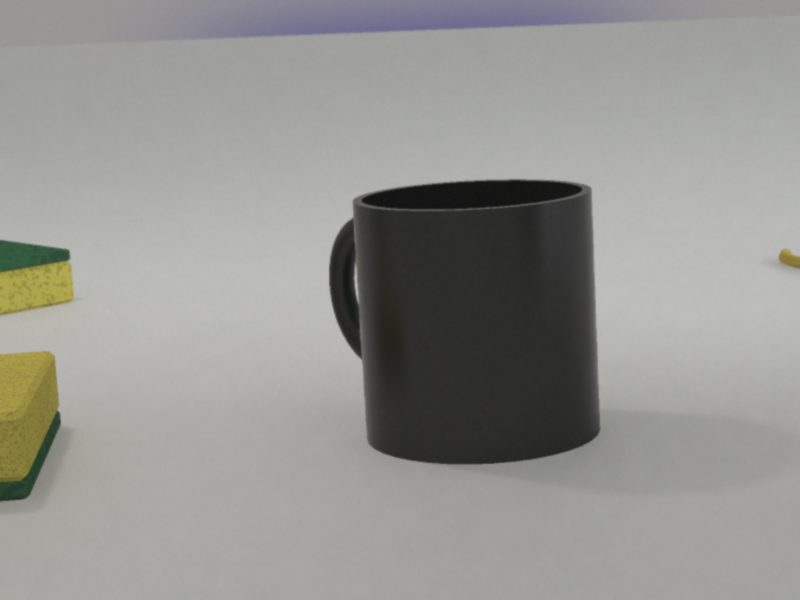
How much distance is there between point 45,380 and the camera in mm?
603

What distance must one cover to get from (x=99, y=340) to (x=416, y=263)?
11.27 inches

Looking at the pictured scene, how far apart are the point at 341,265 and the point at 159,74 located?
116.10 inches

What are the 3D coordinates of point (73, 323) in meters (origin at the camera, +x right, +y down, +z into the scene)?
(-0.160, 0.012, 0.840)

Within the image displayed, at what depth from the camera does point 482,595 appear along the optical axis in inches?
17.23

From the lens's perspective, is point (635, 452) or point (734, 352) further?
point (734, 352)

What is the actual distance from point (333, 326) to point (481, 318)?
0.838 feet

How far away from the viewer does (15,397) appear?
561 millimetres

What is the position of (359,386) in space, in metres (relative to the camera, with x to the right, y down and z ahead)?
(-0.016, 0.034, 0.674)

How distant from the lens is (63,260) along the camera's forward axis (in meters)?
0.89

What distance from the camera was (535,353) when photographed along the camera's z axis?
55.3 centimetres

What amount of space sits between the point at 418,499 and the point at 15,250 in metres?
0.44

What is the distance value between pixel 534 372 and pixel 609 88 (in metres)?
1.81

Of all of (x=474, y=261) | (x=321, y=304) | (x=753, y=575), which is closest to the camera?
(x=753, y=575)

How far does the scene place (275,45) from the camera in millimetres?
4956

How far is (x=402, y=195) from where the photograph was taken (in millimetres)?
610

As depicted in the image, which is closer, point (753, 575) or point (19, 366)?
point (753, 575)

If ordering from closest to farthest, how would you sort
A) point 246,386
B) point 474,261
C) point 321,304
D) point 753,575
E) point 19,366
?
point 753,575 < point 474,261 < point 19,366 < point 246,386 < point 321,304

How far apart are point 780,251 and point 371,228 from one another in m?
0.43

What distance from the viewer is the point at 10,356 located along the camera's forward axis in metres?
0.63

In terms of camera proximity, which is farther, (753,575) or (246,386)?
(246,386)

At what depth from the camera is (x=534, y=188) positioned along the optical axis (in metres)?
0.61

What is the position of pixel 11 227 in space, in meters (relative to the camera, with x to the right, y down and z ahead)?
(-0.276, -0.052, 1.218)
